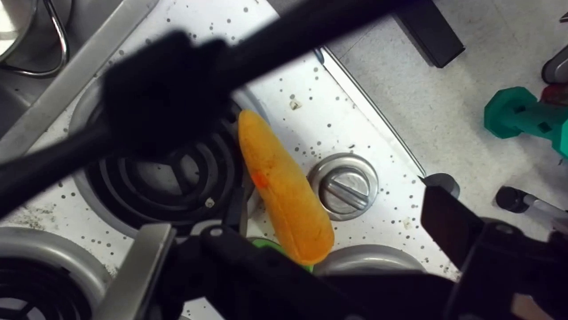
[request] Is the point at <371, 206> in front of the point at <152, 240>, as seen from the camera?
[reply] Nope
[request] Is the point at <399, 50> in front of the point at <210, 192>, as seen from the camera?
[reply] Nope
[request] Is the point at <472, 83> in front of the point at <318, 206>, as seen from the camera?
[reply] Nope
